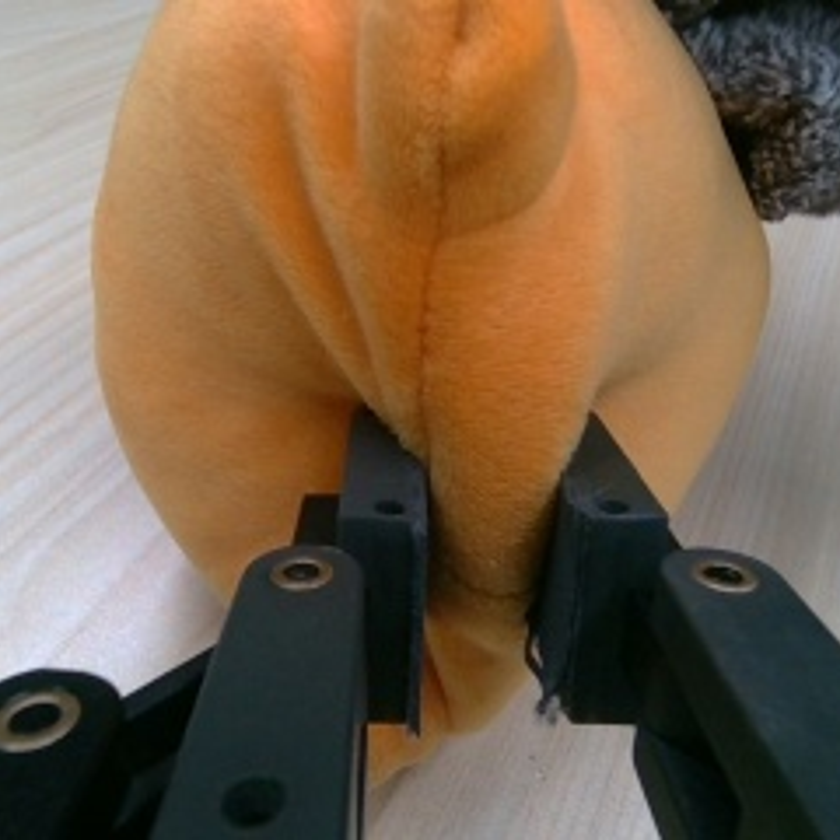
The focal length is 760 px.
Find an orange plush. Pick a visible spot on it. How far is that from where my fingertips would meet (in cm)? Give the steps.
Where the fingertips would meet: pixel (467, 470), depth ≈ 11.4 cm
Orange plush: pixel (432, 232), depth ≈ 7.3 cm
Forward = object depth - fingertip depth = 7.3 - 11.4 = -4.1 cm
Right of the fingertips ≈ -0.7 cm
Down from the fingertips ≈ -2.5 cm
Straight-line distance = √(forward² + right² + down²) = √((-4.1)² + (-0.7)² + (-2.5)²) = 4.9 cm
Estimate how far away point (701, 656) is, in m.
0.062
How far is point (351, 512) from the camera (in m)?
0.077
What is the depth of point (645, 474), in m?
0.112
